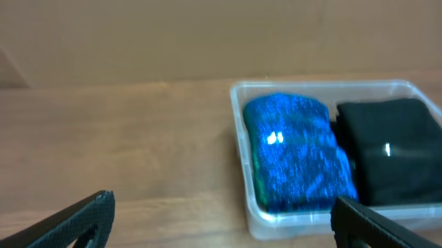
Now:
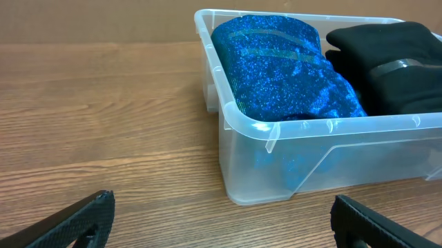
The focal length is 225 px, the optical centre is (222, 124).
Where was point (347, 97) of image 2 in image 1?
[339, 175]
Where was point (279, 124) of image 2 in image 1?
[279, 218]
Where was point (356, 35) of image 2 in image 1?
[357, 114]
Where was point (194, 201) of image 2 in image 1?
[226, 234]
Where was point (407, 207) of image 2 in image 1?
out of view
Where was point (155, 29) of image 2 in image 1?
[197, 69]
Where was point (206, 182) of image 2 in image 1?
[234, 219]
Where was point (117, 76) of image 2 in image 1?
[169, 119]
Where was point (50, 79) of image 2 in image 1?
[122, 122]
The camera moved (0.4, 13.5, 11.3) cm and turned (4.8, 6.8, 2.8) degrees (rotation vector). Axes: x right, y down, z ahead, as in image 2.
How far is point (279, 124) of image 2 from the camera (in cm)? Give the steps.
In image 1: (279, 218)
Lens distortion: small
Corrected for the turn = (279, 218) rotated by (-4.8, -6.8, -2.8) degrees = (258, 236)
Shift in y = 236 − 124 = 112 px
Pixels from centre = 236 − 124 = 112 px
Depth = (focal length × move down − pixels from centre × move ahead) ÷ shift = (225 × 13.5 − 112 × 11.3) ÷ 112 = (3037.5 − 1265.6) ÷ 112 = 1771.9 ÷ 112 = 15.8 cm
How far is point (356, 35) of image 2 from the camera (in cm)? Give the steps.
In image 1: (357, 114)
Lens distortion: small
Corrected for the turn = (357, 114) rotated by (-4.8, -6.8, -2.8) degrees = (323, 127)
Shift in y = 127 − 35 = 92 px
Pixels from centre = 127 − 124 = 3 px
Depth = (focal length × move down − pixels from centre × move ahead) ÷ shift = (225 × 13.5 − 3 × 11.3) ÷ 92 = (3037.5 − 33.9) ÷ 92 = 3003.6 ÷ 92 = 32.6 cm
